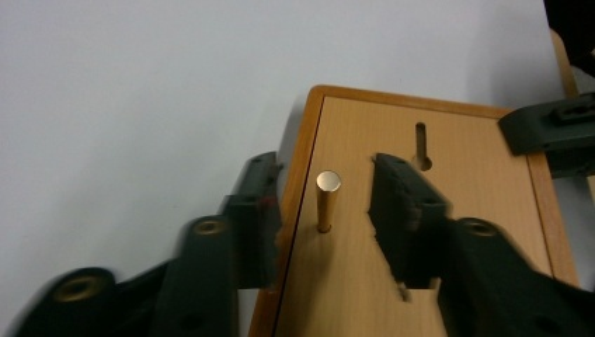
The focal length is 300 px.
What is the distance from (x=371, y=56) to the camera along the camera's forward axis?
0.748 feet

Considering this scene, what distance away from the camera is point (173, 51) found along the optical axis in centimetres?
19.8

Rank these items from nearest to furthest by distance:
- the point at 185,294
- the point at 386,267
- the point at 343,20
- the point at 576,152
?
the point at 185,294 < the point at 386,267 < the point at 576,152 < the point at 343,20

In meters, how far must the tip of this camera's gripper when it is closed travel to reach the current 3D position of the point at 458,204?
0.063

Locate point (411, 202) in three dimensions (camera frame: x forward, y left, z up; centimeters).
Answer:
(7.4, -2.8, -0.9)

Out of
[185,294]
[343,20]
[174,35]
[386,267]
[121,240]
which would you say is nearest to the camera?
[185,294]

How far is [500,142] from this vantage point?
0.153 metres

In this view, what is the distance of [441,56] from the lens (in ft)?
0.798

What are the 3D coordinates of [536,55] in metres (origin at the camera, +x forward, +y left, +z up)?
(0.268, -0.214, 0.100)

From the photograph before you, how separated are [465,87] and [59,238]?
10.60 inches

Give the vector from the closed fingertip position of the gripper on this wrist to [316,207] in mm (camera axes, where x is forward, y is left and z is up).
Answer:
(22, 2, -11)

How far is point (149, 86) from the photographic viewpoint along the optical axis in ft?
0.594

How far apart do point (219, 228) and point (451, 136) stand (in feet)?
0.438

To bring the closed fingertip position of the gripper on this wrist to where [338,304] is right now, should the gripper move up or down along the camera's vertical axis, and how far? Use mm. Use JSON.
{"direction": "down", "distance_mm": 39}

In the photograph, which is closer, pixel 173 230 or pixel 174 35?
pixel 173 230

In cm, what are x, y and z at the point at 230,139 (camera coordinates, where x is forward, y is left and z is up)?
(17.3, 3.7, 1.6)

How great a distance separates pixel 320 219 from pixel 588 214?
0.194 m

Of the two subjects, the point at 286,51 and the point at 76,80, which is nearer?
the point at 76,80

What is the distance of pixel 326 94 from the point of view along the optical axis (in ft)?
0.557

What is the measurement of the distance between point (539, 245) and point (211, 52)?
204mm

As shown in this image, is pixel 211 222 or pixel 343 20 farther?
pixel 343 20

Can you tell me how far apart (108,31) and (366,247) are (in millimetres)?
208

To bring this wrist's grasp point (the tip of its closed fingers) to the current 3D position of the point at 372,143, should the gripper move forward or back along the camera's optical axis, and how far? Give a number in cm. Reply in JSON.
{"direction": "forward", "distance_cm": 4.1}

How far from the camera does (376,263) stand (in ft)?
0.366

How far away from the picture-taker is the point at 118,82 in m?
0.179

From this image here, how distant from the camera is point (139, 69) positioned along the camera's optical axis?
186 mm

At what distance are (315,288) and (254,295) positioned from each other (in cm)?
2.9
